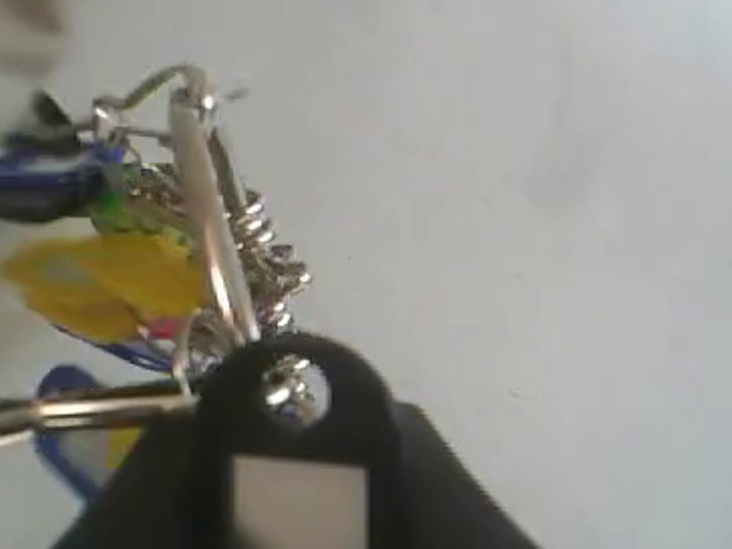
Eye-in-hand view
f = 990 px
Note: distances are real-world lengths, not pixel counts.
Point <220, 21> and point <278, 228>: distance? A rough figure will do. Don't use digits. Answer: Seven centimetres.
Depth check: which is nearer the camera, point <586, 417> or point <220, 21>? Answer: Point <220, 21>.
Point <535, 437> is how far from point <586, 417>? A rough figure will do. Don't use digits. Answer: Two centimetres.
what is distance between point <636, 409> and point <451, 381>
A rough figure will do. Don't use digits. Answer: Eight centimetres.
